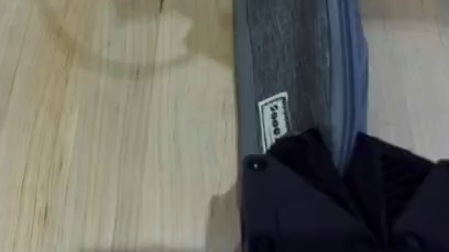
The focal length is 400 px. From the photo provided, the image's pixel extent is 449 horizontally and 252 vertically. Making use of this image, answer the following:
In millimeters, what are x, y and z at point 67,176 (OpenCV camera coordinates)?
(-96, 31, 250)

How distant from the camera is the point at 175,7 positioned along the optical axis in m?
0.301

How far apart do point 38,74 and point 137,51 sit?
0.067 metres

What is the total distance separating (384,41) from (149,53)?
179 mm

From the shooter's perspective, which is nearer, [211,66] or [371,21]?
[211,66]

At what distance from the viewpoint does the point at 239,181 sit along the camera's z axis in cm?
25.6

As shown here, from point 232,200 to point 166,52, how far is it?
0.115 meters

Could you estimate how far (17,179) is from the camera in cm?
24.7

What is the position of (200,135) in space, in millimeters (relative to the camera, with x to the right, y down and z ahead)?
(-16, 6, 266)

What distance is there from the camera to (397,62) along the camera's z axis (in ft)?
0.981

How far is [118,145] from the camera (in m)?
0.259

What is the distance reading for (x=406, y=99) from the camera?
0.288m

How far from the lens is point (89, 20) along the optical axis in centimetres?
29.1

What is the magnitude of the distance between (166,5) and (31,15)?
0.317ft

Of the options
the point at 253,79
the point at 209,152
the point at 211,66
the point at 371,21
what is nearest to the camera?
the point at 253,79

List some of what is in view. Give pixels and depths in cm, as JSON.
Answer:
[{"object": "bag", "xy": [298, 52], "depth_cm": 20.9}]

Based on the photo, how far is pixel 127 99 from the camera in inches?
10.67

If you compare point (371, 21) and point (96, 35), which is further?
point (371, 21)
